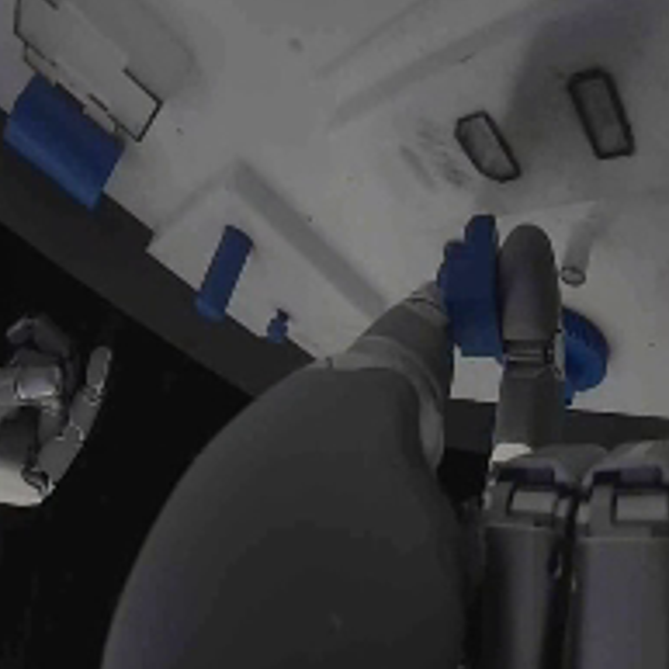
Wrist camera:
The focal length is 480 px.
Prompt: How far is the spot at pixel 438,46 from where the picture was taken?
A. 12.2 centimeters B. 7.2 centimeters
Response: A

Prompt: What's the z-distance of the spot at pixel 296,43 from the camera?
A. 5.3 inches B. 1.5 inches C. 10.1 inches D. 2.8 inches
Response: A

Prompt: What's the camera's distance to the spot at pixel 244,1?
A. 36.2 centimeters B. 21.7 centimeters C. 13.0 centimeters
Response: C

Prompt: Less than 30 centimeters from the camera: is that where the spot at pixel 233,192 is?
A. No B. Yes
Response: B

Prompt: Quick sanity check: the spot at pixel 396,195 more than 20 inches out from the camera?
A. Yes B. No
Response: B

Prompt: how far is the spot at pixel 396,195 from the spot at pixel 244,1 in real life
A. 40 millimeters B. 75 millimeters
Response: B

